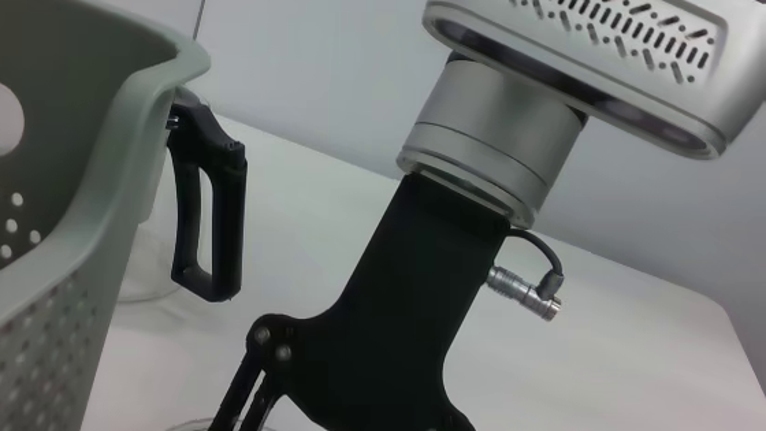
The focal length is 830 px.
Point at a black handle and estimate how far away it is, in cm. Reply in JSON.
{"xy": [199, 145], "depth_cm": 44.4}
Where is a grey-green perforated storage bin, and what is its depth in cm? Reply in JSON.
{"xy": [10, 244], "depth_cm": 29.4}
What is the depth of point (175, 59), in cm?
22.8
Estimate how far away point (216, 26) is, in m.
0.861
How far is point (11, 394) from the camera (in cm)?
19.8
